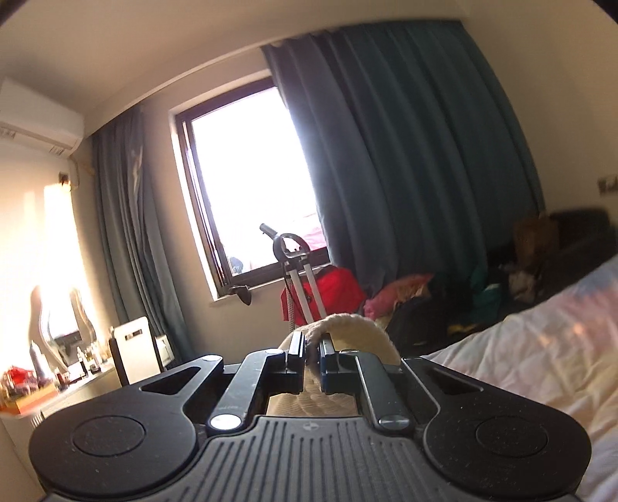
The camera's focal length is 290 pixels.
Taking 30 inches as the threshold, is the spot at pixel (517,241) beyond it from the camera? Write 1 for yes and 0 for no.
1
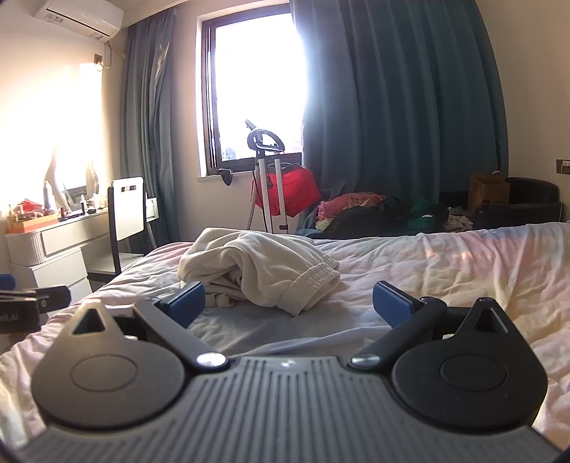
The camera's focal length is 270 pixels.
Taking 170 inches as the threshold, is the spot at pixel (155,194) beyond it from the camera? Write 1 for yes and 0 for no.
0
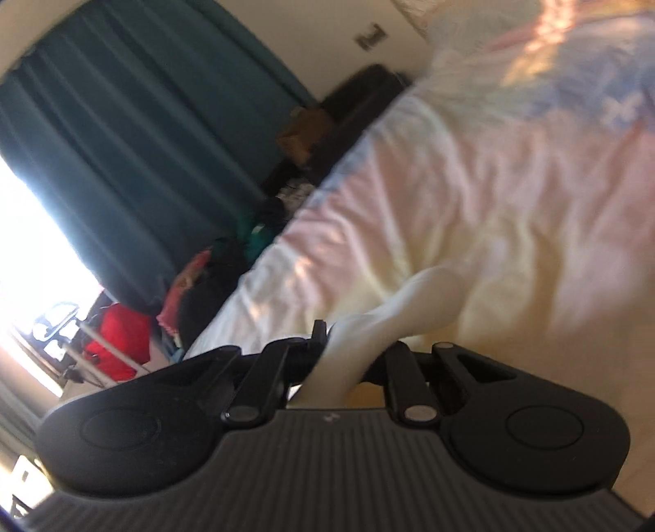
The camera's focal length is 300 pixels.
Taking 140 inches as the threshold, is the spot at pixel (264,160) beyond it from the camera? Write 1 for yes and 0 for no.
0
